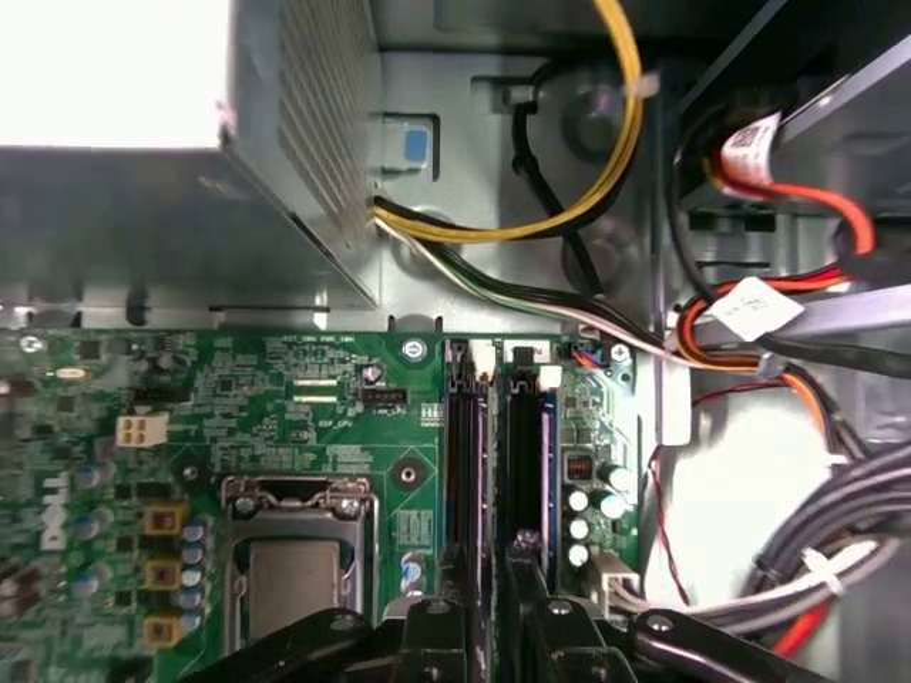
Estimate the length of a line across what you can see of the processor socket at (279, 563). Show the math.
Actual size ≈ 5.1 cm
Edge pixels: (225, 565), (377, 562)
Size in the image = √((377 − 225)² + (565 − 562)²) = 152 px
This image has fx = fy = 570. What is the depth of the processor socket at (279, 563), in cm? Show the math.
Depth = focal length × actual size / size in the image = 570 × 5.1 / 152 = 19.1 cm
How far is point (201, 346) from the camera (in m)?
0.197
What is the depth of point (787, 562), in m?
0.153
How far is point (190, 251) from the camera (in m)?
0.109
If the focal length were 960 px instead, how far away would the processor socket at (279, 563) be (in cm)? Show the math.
Depth = focal length × actual size / size in the image = 960 × 5.1 / 152 = 32.2 cm
